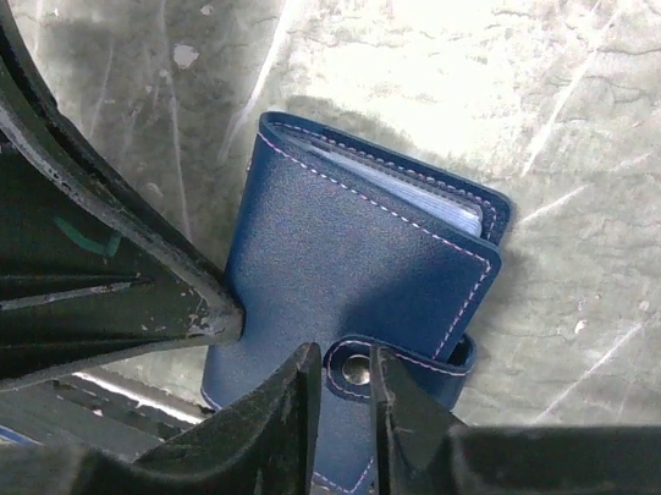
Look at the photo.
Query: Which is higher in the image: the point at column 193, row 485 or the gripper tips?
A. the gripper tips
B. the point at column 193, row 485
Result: A
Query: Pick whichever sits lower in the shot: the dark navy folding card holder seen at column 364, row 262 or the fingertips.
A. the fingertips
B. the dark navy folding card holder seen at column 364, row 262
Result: A
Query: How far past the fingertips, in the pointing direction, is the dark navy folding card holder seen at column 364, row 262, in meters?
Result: 0.019 meters
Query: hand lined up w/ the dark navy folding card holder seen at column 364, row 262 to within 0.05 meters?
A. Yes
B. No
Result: A
